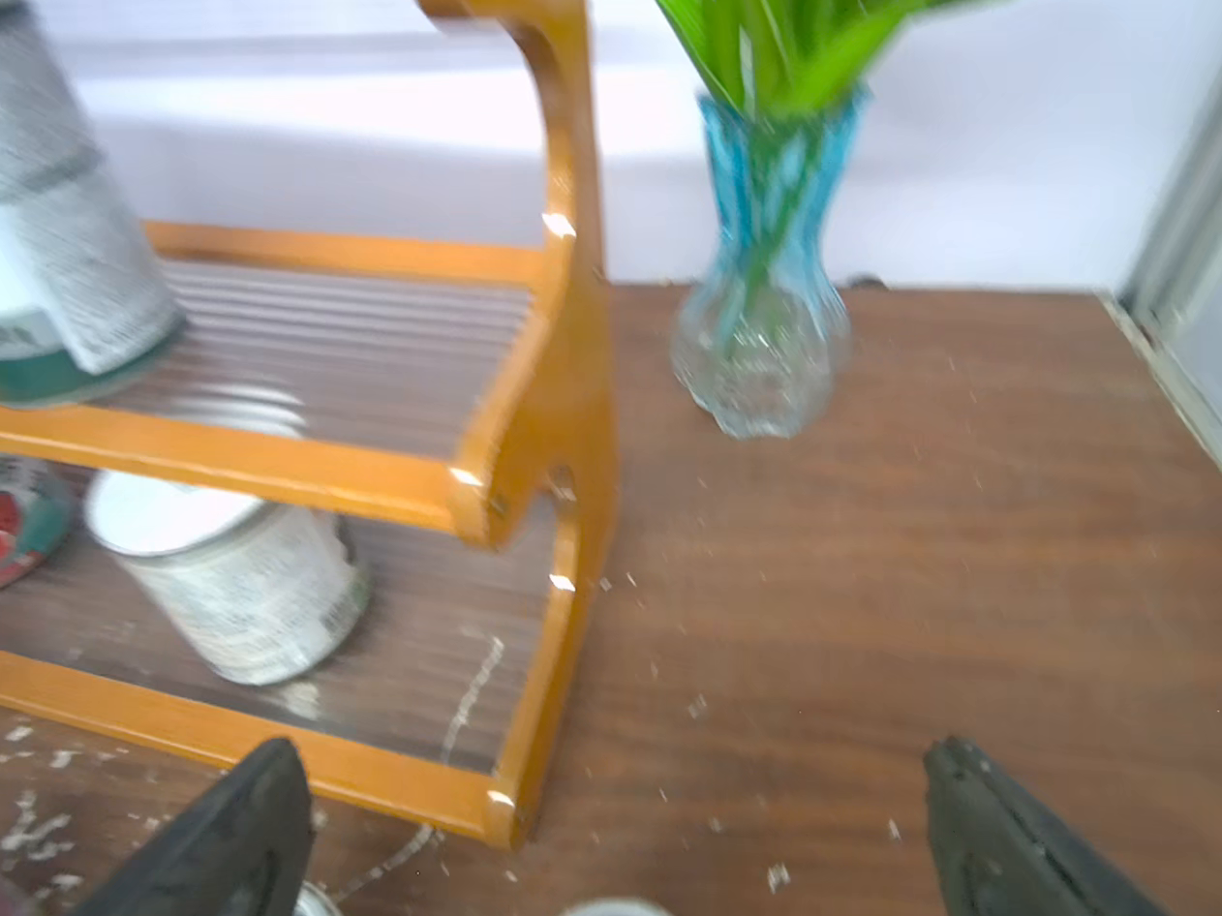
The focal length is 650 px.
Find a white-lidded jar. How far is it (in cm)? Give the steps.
Pixel: (259, 585)
Opposite edges: (120, 562), (361, 614)
Span in pixels = sqrt((361 - 120)**2 + (614 - 562)**2) = 247 px
Actual span ~ 10.6 cm
Depth = focal length * actual span / span in pixels = 650 * 10.6 / 247 = 27.9 cm
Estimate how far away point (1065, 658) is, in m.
0.32
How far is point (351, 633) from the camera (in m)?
0.34
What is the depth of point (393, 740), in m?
0.30
